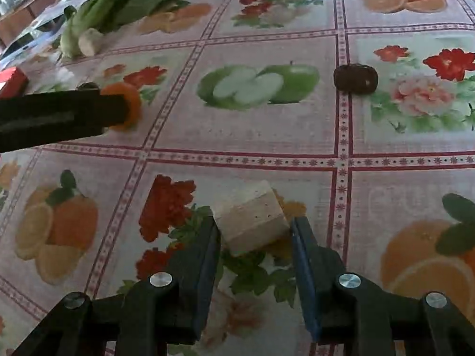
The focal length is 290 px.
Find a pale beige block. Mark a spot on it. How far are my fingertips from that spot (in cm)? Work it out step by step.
Where the fingertips would meet: pixel (253, 230), depth ≈ 12.9 cm
Pale beige block: pixel (251, 220), depth ≈ 11.3 cm
Ahead = object depth - fingertip depth = 11.3 - 12.9 = -1.6 cm
Right of the fingertips ≈ -0.1 cm
Down from the fingertips ≈ -0.8 cm
Total distance = √(ahead² + right² + down²) = √((-1.6)² + (-0.1)² + (-0.8)²) = 1.8 cm
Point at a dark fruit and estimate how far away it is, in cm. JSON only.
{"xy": [356, 78], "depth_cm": 15.9}
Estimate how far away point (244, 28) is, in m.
0.248
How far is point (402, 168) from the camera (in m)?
0.131
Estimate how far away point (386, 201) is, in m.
0.124
